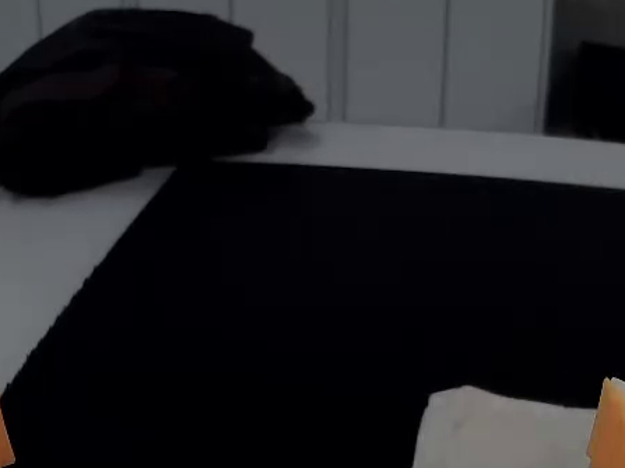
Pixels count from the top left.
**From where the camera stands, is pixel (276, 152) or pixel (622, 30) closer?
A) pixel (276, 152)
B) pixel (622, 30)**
A

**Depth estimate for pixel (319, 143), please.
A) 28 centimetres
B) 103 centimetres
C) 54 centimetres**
B

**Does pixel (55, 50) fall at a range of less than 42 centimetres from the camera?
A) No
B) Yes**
A

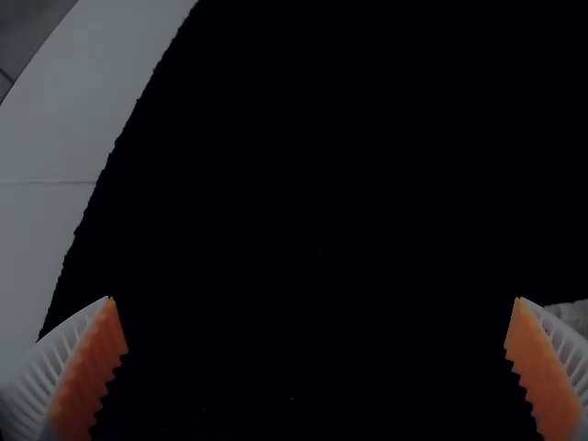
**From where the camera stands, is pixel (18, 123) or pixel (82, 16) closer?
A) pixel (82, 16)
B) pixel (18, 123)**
B

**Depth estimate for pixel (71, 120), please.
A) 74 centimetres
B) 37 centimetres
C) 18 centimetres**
B

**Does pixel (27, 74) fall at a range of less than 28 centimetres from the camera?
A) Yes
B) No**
B

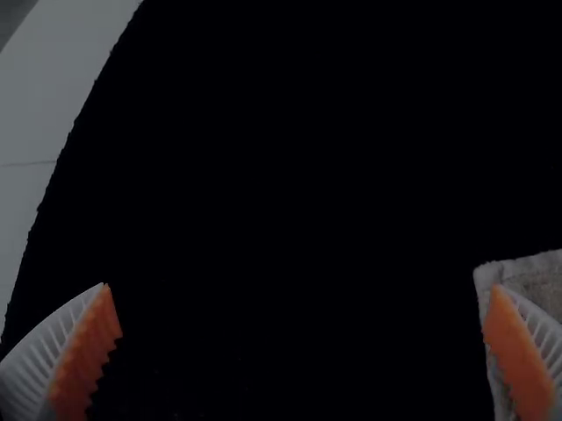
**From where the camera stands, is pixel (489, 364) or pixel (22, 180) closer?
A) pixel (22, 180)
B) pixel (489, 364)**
B

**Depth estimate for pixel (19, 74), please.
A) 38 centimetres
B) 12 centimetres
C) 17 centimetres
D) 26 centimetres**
A

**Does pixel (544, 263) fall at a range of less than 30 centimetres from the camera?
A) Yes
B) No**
A

